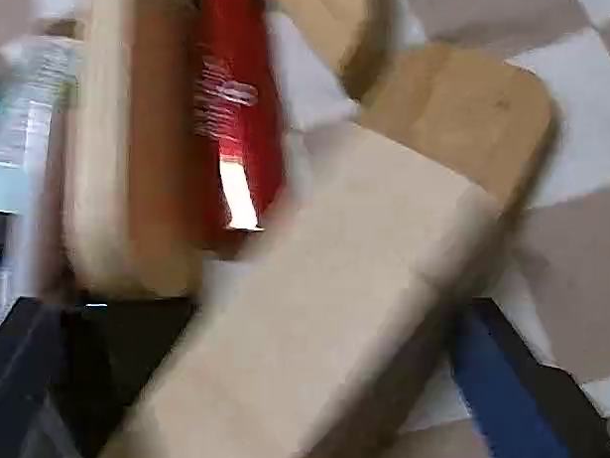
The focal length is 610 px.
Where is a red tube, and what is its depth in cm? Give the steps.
Pixel: (241, 98)
Endpoints: (193, 110), (281, 102)
Span in pixels = sqrt((281 - 193)^2 + (110 - 102)^2) = 88 px
Real span: about 2.2 cm
Distance = focal length * real span / span in pixels = 610 * 2.2 / 88 = 15.2 cm
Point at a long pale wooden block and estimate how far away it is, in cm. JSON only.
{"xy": [301, 357], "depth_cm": 9.6}
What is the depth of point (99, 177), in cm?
12.8
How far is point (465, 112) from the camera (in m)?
0.124
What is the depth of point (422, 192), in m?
0.101
